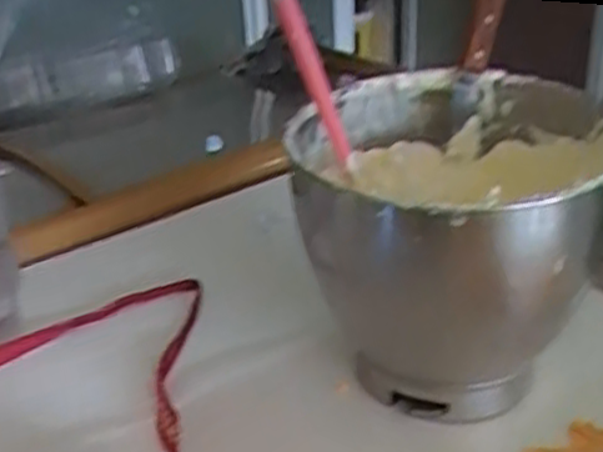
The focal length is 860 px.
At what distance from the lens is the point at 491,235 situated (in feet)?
1.83

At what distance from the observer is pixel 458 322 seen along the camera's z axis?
61.1 cm

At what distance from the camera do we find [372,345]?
688mm

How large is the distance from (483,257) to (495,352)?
8.8 centimetres

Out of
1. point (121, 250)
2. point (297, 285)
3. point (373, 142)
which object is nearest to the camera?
point (373, 142)

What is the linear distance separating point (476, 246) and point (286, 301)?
29.2 centimetres

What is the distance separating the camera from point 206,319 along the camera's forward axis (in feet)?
2.70

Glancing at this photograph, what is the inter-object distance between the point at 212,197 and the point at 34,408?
44.7 centimetres

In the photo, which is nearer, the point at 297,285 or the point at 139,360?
the point at 139,360

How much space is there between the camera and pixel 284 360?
0.76 meters

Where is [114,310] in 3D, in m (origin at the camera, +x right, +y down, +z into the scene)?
(-0.181, 0.081, 0.829)

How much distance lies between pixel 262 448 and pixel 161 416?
0.08m

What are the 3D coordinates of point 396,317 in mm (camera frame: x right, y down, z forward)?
(73, 70, 654)

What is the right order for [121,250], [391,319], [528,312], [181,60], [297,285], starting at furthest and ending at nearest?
[181,60], [121,250], [297,285], [391,319], [528,312]

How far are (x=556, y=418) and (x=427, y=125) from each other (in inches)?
10.76

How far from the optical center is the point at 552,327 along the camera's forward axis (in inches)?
24.91

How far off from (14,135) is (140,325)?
0.75 m

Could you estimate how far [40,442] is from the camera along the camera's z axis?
2.186ft

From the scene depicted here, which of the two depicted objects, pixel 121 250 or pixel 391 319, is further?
pixel 121 250

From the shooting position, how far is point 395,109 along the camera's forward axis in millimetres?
737

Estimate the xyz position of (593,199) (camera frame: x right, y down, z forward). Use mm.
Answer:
(192, -18, 560)

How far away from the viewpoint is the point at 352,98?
0.72m

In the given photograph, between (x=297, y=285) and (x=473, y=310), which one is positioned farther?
(x=297, y=285)
